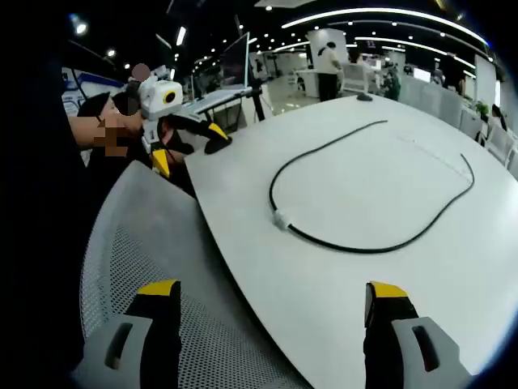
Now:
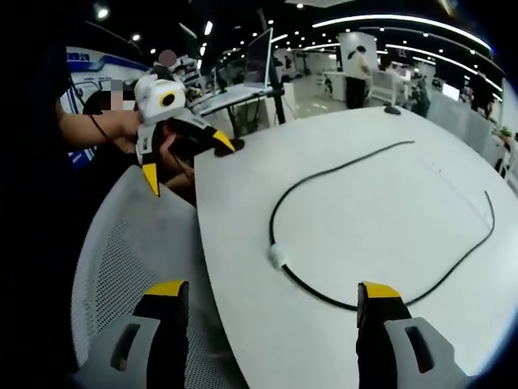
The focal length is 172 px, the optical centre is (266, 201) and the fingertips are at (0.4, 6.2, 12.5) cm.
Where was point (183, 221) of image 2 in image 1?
[186, 211]
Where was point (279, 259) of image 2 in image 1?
[284, 221]
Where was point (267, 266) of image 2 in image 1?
[273, 228]
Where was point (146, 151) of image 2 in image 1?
[154, 141]
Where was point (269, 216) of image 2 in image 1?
[268, 190]
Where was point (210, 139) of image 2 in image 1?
[206, 131]
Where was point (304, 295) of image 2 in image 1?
[313, 246]
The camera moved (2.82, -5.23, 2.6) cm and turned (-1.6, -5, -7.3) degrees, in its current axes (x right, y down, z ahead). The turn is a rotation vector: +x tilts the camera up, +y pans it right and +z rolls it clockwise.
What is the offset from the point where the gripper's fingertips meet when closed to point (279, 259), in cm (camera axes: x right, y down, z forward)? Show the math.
Match in image 1: (284, 221)
Lens distortion: small
With the camera's turn undone = (284, 221) rotated by (1.6, 5, 7.3) degrees = (297, 219)
Parallax in y = 219 − 259 = -40 px
Pixels from centre = 219 − 201 = 18 px
Depth = (focal length × move down − pixels from centre × move ahead) / parallax = (172 × (-5.23) − 18 × 2.6) / (-40) = (-899.56 − 46.8) / (-40) = -946.36 / (-40) = 23.7 cm
Right of the camera ≈ 1.9 cm
Down from the camera ≈ 8.3 cm
Offset = (right, down, depth) − fingertips = (1.9, 8.3, 23.7) − (0.4, 6.2, 12.5) = (1.5, 2.1, 11.2) cm
Would the fingertips close on that exact spot? no
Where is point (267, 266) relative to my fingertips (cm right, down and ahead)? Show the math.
Match in image 1: (273, 228)
Lens distortion: small
With the camera's turn undone = (273, 228) rotated by (1.6, 5, 7.3) degrees = (285, 225)
Parallax in y = 225 − 266 = -41 px
Pixels from centre = 225 − 201 = 24 px
Depth = (focal length × move down − pixels from centre × move ahead) / parallax = (172 × (-5.23) − 24 × 2.6) / (-41) = (-899.56 − 62.4) / (-41) = -961.96 / (-41) = 23.5 cm
Right of the camera ≈ 0.1 cm
Down from the camera ≈ 9.3 cm
Offset = (right, down, depth) − fingertips = (0.1, 9.3, 23.5) − (0.4, 6.2, 12.5) = (-0.3, 3.1, 11.0) cm
Would the fingertips close on that exact spot? no
